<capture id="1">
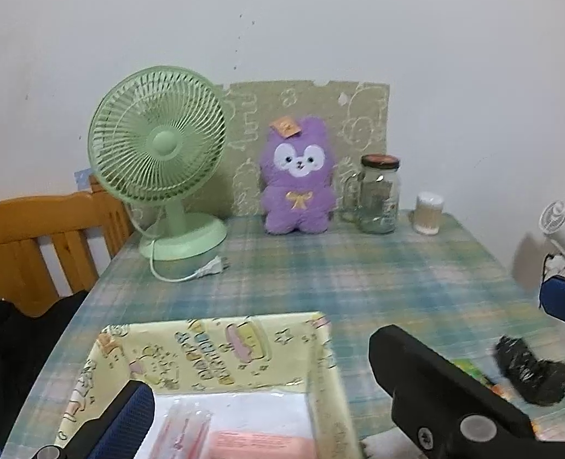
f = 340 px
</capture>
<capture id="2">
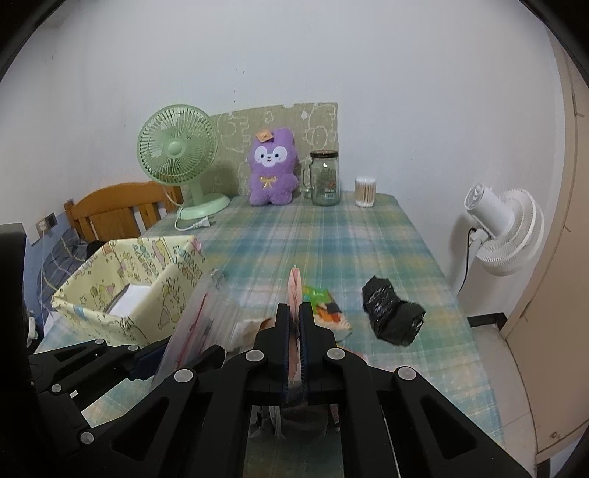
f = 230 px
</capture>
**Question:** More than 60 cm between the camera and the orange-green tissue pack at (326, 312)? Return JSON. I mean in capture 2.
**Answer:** {"answer": false}

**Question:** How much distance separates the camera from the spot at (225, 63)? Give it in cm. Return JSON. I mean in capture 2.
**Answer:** {"answer_cm": 49.1}

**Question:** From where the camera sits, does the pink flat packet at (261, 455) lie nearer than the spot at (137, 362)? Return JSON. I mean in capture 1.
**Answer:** {"answer": true}

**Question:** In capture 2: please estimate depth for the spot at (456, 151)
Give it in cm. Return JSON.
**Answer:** {"answer_cm": 53.6}

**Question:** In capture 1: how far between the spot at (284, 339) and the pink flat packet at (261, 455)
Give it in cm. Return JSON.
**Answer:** {"answer_cm": 10.1}

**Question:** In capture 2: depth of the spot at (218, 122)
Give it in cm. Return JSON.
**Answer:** {"answer_cm": 60.5}

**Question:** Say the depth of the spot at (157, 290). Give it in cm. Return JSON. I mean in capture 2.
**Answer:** {"answer_cm": 19.3}

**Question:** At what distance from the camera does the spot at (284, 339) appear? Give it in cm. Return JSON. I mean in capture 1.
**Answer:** {"answer_cm": 27.2}

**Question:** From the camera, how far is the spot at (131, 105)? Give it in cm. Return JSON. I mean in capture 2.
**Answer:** {"answer_cm": 56.3}

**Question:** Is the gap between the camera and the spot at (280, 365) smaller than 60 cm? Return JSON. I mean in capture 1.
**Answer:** {"answer": true}

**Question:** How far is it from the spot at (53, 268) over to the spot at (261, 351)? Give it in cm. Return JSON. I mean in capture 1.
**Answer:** {"answer_cm": 76.4}

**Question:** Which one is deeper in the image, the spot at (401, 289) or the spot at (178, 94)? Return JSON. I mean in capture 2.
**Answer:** {"answer": "spot at (178, 94)"}

